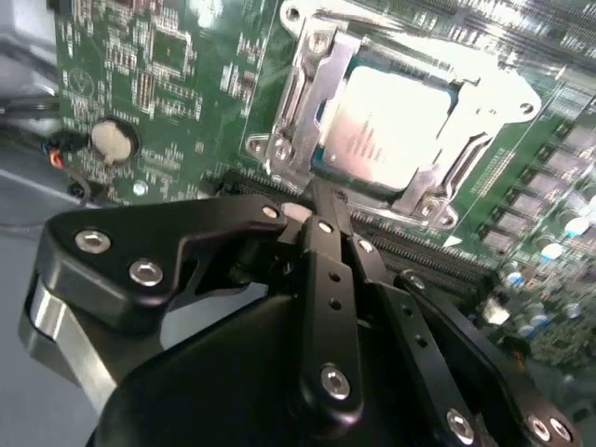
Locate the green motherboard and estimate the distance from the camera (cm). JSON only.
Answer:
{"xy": [149, 83], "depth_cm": 16.3}

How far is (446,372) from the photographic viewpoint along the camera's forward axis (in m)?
0.078

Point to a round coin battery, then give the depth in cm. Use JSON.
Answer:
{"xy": [114, 140], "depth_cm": 17.5}

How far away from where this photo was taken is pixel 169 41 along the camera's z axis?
0.151 m

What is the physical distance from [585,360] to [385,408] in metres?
0.196

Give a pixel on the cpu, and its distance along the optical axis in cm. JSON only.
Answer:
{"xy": [396, 126], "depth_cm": 14.4}

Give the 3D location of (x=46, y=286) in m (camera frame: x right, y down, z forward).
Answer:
(-0.047, 0.012, 0.068)

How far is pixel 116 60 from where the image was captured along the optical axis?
160 millimetres

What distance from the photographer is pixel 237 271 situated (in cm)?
10.7

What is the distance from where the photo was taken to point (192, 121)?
169mm

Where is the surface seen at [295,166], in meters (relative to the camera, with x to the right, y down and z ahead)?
(0.000, -0.025, 0.166)

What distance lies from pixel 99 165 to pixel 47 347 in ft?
0.458

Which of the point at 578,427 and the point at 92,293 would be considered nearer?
the point at 92,293

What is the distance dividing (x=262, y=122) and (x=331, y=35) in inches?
1.85

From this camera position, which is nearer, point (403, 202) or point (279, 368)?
point (279, 368)

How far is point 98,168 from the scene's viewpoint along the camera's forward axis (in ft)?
0.636

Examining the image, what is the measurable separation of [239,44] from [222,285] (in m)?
0.098

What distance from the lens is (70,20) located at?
15.4 centimetres

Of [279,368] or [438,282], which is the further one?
[438,282]

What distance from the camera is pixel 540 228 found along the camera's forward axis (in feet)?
0.545
